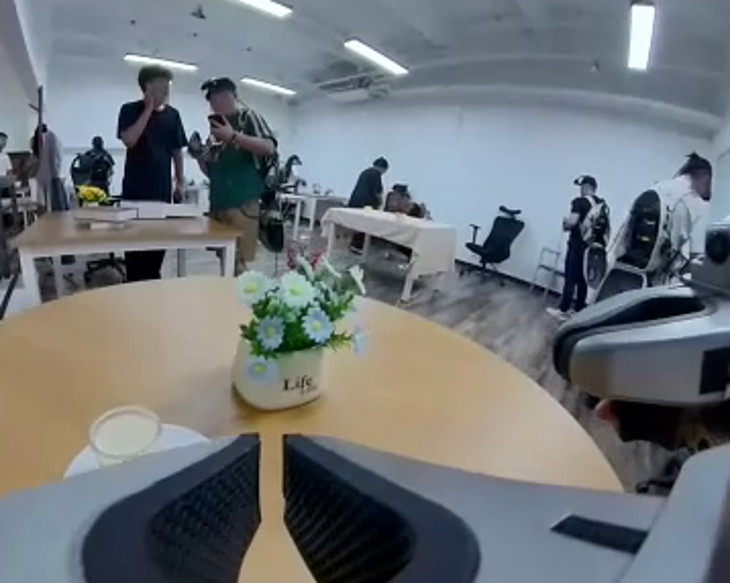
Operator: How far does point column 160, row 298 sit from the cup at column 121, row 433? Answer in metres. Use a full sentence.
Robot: Taking depth into account, the cup at column 121, row 433 and point column 160, row 298 are 0.473 m apart.
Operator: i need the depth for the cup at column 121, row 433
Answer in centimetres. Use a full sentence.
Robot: The range from the camera to the cup at column 121, row 433 is 16.6 cm.
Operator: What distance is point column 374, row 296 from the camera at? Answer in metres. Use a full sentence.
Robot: In this image, the depth of point column 374, row 296 is roughly 3.195 m.
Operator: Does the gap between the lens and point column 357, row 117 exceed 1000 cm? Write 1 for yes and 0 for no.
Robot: 0
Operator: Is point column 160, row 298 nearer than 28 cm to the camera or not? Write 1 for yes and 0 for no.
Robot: 0
